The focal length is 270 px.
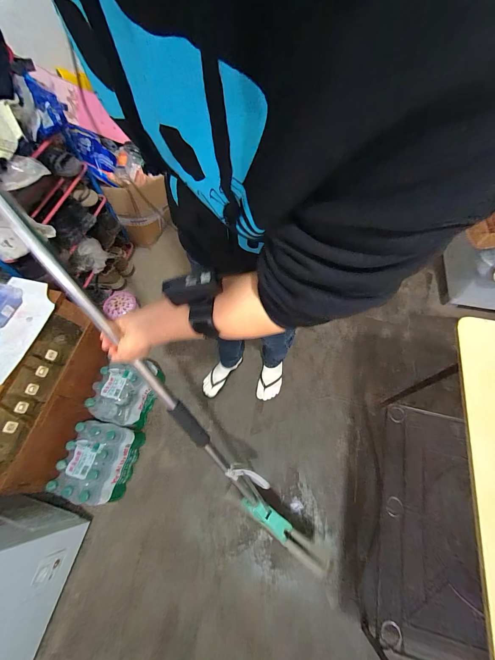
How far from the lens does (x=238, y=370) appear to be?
47.18 inches

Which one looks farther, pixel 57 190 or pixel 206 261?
pixel 57 190

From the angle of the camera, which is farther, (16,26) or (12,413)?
(16,26)

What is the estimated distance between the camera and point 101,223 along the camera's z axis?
3.979 ft

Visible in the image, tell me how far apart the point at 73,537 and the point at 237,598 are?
1.829ft

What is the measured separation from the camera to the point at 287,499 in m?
0.976

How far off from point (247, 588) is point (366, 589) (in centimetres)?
37.0

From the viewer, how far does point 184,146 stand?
210 millimetres

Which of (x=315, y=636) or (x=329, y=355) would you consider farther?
(x=329, y=355)

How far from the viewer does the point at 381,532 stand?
2.915 ft

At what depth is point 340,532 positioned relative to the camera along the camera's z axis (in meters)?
0.925

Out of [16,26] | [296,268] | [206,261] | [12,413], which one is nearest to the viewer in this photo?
[296,268]

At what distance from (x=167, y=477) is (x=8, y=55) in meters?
1.475

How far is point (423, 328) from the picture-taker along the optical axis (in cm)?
123.6

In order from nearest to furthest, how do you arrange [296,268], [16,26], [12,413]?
[296,268] < [12,413] < [16,26]

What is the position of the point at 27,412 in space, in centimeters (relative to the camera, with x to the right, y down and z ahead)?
(-62.2, 23.3, 76.8)

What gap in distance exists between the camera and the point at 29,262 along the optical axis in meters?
0.927

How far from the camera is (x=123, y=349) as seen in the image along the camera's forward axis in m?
0.425

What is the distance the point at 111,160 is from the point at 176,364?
963mm

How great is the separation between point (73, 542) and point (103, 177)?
1.400 meters

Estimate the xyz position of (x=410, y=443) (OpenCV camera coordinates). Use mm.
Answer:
(575, 402, 963)

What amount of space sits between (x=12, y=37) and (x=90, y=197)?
51.8 cm

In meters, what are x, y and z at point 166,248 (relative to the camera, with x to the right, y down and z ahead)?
(-0.453, -0.455, 1.519)
